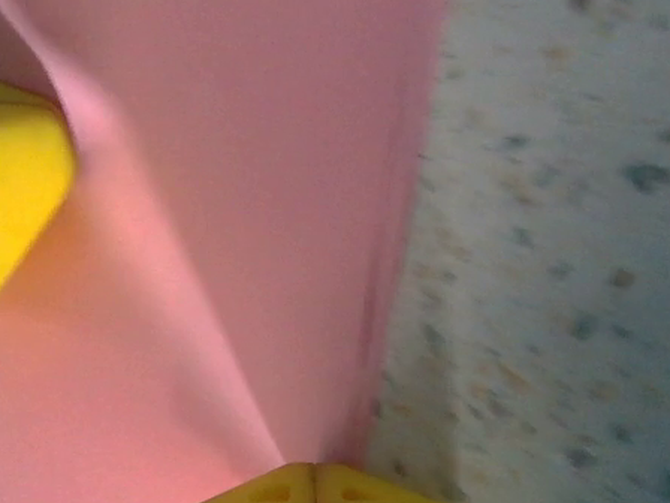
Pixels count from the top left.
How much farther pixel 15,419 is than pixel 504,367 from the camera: 0.059m.
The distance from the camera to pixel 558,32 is 0.069m.
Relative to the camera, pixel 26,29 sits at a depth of 0.115m.
